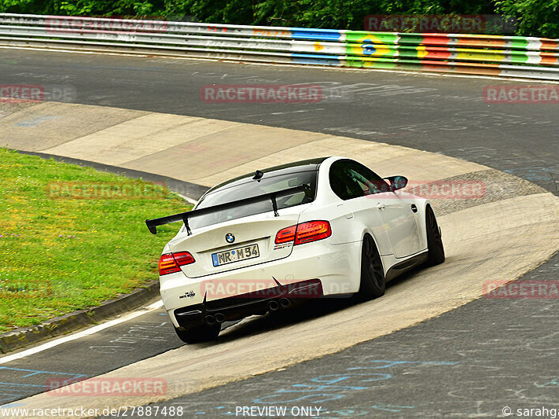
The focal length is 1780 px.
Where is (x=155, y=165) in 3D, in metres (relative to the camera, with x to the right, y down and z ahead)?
(-2.66, -0.94, 38.06)

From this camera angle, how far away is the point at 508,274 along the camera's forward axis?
16830 mm

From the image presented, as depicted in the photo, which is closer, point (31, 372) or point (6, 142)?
point (31, 372)

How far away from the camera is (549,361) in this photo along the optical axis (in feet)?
37.7

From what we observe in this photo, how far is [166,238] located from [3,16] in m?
46.5

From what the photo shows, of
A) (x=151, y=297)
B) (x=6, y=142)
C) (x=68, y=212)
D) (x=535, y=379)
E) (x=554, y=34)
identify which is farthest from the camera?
(x=554, y=34)

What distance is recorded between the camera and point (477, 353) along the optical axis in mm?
12149

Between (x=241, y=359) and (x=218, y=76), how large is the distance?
39.6m

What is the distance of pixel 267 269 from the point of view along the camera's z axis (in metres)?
15.6

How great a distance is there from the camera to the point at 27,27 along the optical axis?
226ft

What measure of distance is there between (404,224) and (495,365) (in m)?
7.52

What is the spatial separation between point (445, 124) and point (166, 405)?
2681 cm

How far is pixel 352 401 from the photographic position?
10782 millimetres

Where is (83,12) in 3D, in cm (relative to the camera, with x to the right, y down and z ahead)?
(-851, -855, 7737)

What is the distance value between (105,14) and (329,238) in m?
61.8

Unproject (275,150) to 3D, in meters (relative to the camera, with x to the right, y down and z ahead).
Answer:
(-0.08, -1.23, 37.00)

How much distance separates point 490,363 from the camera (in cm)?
1162

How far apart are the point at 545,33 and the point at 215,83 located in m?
9.83

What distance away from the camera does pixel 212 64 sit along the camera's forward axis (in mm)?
57280

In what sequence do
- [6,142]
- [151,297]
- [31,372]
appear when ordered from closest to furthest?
1. [31,372]
2. [151,297]
3. [6,142]

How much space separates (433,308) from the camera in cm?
1508

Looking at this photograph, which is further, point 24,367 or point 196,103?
point 196,103

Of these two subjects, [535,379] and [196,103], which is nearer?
[535,379]
